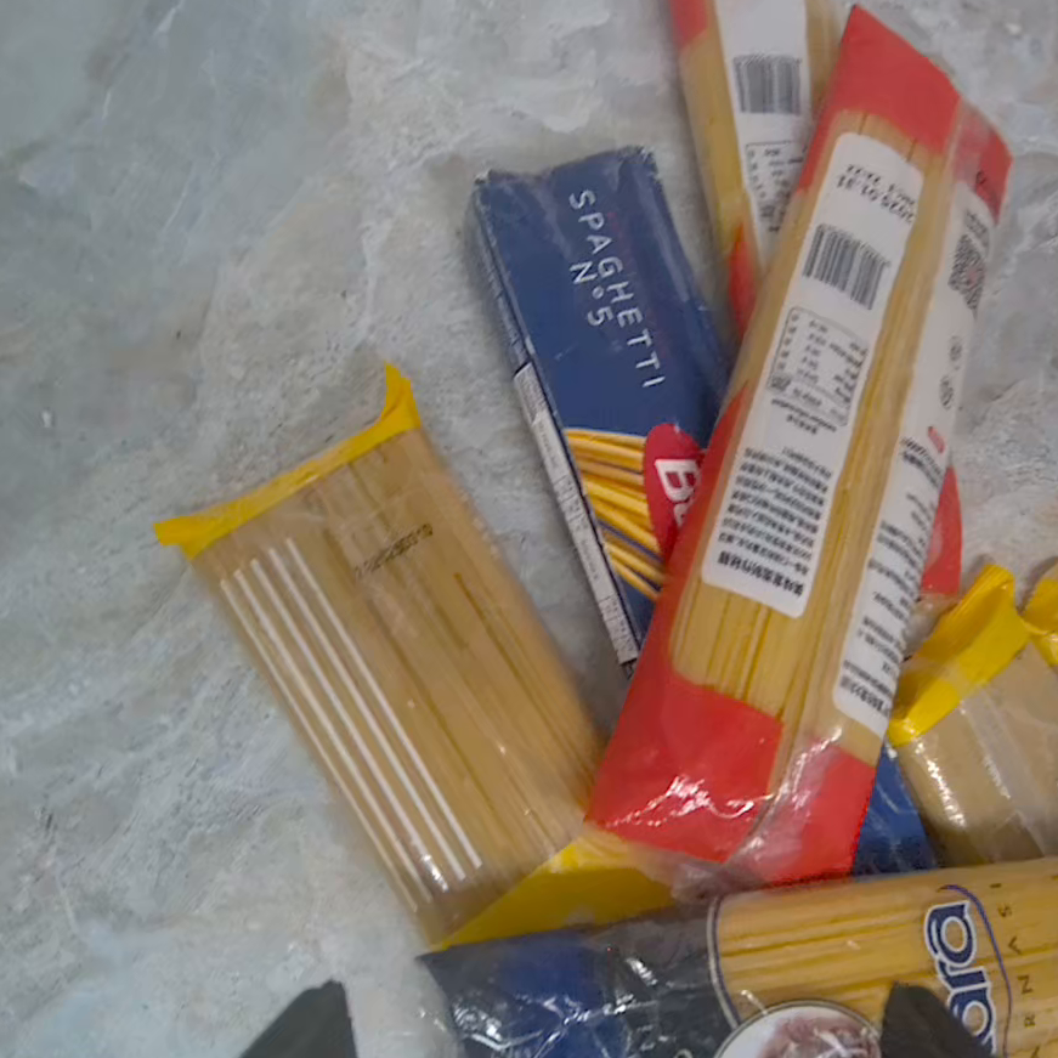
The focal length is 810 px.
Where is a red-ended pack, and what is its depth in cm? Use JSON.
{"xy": [757, 708], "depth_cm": 24.3}
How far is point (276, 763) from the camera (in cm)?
25.3
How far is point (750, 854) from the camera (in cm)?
24.3
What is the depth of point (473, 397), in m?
0.29
